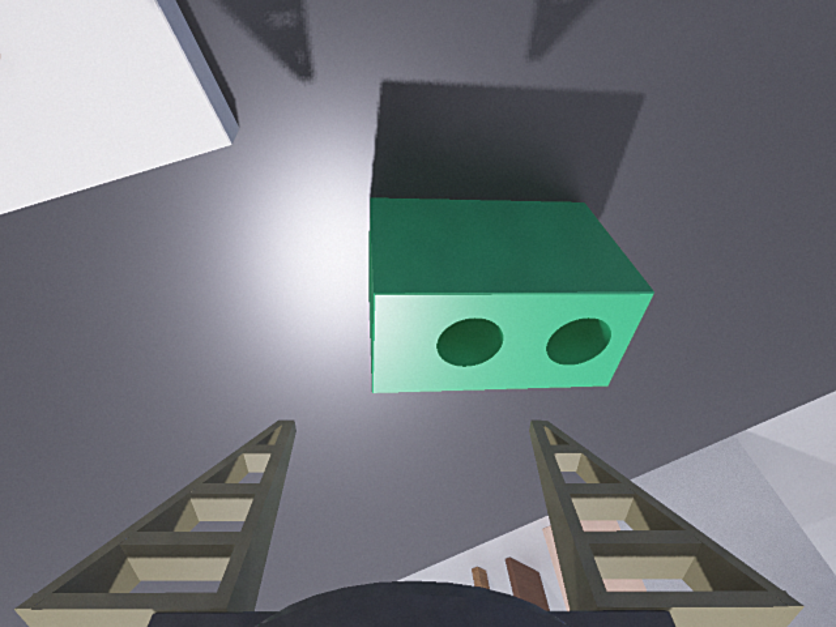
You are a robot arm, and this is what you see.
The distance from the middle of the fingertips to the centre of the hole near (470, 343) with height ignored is 2.2 centimetres.
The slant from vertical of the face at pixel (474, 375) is 90 deg.
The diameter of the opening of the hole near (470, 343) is 2.3 centimetres.
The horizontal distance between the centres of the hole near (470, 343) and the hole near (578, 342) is 3.8 centimetres.
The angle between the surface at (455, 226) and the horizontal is 90 deg.
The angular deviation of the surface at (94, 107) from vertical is 90 deg.
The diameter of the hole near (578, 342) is 2.3 centimetres.
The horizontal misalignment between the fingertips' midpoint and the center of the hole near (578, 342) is 6.1 centimetres.
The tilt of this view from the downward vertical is 41 deg.
